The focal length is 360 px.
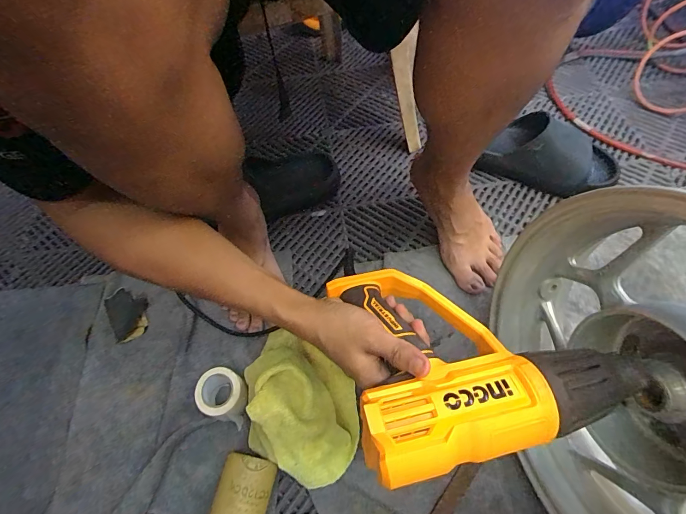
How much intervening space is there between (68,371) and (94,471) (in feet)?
0.523

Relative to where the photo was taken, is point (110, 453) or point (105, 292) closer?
point (110, 453)

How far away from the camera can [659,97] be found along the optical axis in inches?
28.77

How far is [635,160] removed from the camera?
2.157 feet

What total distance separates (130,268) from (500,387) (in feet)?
1.087

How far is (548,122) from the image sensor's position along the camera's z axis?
59.0cm

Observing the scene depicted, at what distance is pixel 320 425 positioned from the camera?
1.386ft

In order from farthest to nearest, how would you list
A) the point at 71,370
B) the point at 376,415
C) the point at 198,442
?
the point at 71,370
the point at 198,442
the point at 376,415

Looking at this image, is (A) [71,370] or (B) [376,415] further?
(A) [71,370]

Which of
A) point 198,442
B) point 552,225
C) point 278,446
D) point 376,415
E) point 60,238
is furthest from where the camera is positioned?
point 60,238

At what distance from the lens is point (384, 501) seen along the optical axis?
0.437 metres

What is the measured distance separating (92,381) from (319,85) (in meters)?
0.737

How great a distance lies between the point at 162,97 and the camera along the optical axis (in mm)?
176

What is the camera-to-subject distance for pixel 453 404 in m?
0.269

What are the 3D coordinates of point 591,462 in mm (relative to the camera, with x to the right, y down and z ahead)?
(280, 232, 399)

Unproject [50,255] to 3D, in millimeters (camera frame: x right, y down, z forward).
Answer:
(-586, -4, 722)

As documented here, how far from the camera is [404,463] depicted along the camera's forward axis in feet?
0.838

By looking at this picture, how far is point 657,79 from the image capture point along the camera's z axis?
0.754 m

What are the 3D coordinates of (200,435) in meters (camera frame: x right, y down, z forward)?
(-0.200, 0.251, 0.503)

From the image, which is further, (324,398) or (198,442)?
(198,442)

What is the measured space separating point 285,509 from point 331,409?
5.65 inches

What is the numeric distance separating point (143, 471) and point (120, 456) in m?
0.063

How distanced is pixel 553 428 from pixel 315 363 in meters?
0.312
